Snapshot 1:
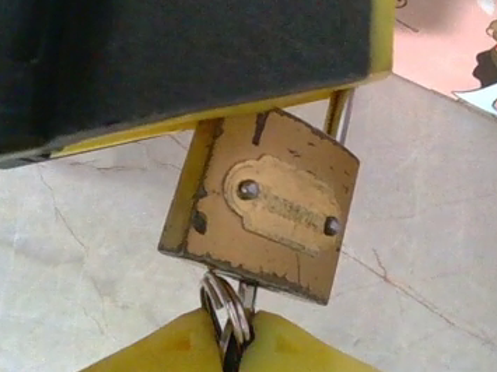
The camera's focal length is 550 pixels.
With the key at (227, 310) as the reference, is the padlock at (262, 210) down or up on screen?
up
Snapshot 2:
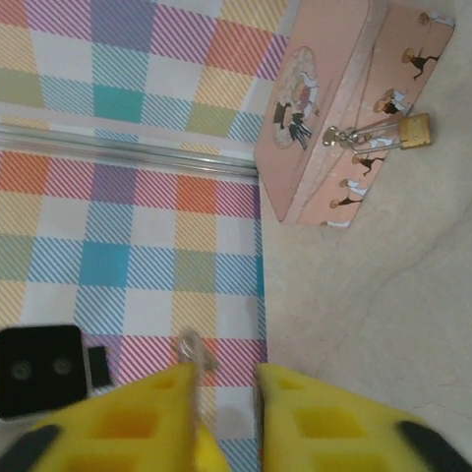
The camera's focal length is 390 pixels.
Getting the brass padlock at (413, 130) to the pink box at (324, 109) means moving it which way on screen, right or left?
left
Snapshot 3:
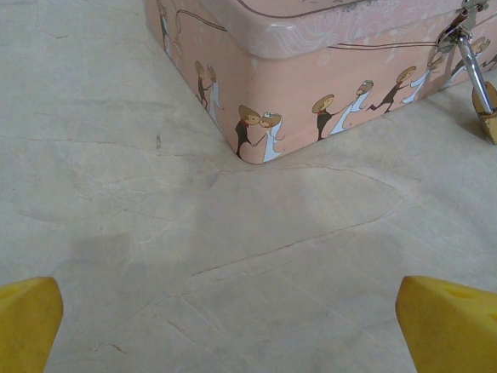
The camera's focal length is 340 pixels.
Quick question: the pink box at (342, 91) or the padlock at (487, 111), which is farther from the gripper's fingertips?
padlock
